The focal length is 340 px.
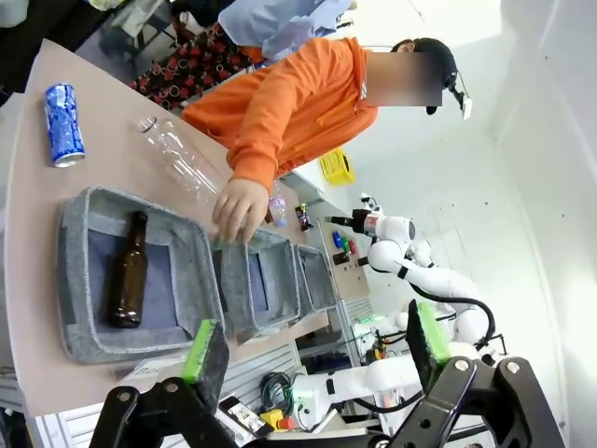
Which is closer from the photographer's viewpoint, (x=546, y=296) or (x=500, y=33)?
(x=500, y=33)

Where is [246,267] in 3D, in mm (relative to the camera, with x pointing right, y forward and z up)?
(-105, 667, -76)

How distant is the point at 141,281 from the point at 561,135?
110.11 inches

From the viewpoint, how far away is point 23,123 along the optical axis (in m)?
0.362

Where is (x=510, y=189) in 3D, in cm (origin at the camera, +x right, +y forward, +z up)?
(233.5, 322.3, 43.3)

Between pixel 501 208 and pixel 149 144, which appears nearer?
pixel 149 144

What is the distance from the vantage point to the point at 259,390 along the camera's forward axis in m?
0.970

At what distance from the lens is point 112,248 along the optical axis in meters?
0.481

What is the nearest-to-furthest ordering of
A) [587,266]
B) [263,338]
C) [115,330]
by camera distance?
[115,330] → [263,338] → [587,266]

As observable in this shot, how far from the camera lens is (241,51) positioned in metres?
1.460

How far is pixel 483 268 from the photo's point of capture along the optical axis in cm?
329.1

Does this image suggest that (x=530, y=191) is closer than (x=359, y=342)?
No

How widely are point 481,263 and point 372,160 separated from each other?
5.732ft

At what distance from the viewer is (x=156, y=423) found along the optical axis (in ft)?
0.289

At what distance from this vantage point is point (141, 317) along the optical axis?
0.446 m

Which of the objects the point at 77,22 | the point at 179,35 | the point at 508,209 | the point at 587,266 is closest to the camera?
the point at 77,22

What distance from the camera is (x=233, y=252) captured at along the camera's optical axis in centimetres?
67.3

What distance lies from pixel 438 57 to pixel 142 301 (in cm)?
103.1

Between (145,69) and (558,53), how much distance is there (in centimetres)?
279.2

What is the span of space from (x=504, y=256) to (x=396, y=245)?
2784 millimetres

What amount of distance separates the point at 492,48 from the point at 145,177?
2759mm

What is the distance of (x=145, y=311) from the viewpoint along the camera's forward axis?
507 mm

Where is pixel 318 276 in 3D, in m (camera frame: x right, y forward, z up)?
(0.074, 1.280, -0.181)
